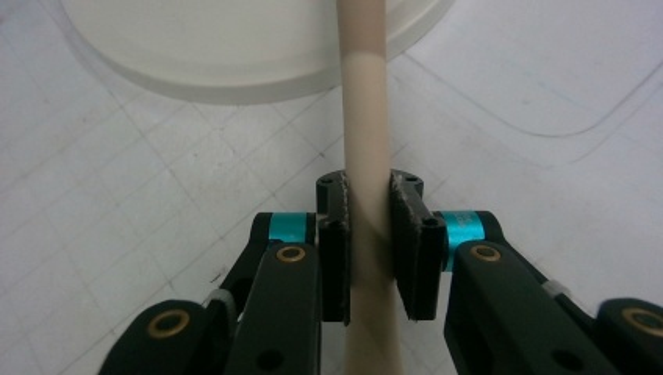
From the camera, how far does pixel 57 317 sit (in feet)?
0.385

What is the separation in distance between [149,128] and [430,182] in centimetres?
11.6

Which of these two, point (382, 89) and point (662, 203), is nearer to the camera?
point (382, 89)

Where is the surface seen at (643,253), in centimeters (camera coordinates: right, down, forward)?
(9.9, 2.1, 10.7)

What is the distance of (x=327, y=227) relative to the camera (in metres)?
0.072

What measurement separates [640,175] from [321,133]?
11.3 centimetres

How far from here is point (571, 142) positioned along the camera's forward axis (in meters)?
0.123

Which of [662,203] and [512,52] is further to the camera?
[512,52]

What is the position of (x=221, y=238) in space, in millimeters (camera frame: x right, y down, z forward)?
(-39, 18, 122)

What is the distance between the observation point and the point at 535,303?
55 millimetres

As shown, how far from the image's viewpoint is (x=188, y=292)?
116mm

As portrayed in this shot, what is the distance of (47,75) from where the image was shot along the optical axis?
15.8 centimetres

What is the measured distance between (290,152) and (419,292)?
0.076m

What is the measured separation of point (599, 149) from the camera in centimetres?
12.1

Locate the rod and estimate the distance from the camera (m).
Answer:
(365, 141), 0.087 m

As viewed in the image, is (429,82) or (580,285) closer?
(580,285)

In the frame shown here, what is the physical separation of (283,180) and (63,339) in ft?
0.302

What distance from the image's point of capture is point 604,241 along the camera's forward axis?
0.360 ft
